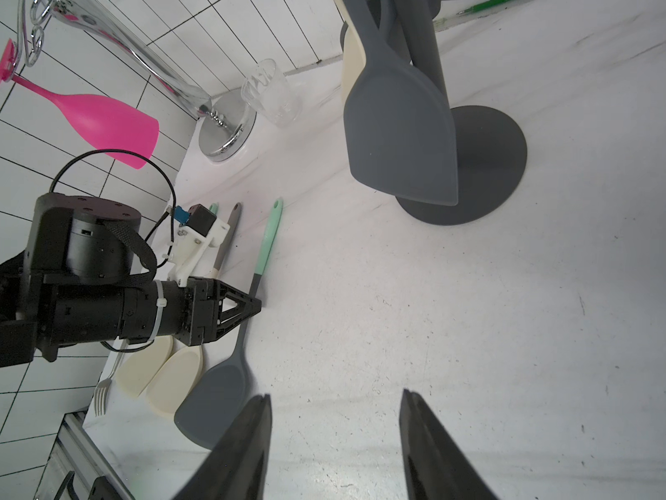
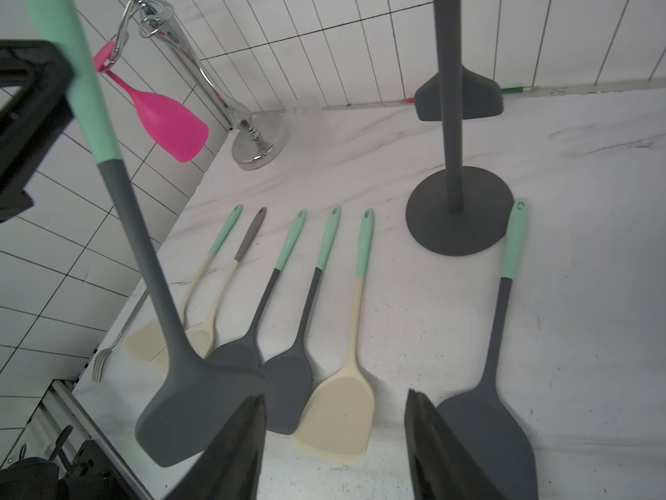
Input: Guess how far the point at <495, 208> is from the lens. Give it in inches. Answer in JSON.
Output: {"result_in": 14.9}
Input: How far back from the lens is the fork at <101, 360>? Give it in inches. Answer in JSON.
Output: {"result_in": 21.7}
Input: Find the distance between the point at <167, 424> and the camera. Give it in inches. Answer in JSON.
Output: {"result_in": 6.8}
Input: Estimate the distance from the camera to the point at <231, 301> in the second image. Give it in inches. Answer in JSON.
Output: {"result_in": 19.5}
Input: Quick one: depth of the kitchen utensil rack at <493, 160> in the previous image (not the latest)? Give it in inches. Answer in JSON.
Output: {"result_in": 11.6}
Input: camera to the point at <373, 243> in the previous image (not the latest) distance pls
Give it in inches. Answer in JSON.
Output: {"result_in": 13.4}
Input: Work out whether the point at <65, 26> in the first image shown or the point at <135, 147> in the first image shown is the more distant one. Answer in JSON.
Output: {"result": "point at <65, 26> in the first image shown"}
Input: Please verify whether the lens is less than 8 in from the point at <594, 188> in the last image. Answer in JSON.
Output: {"result": false}
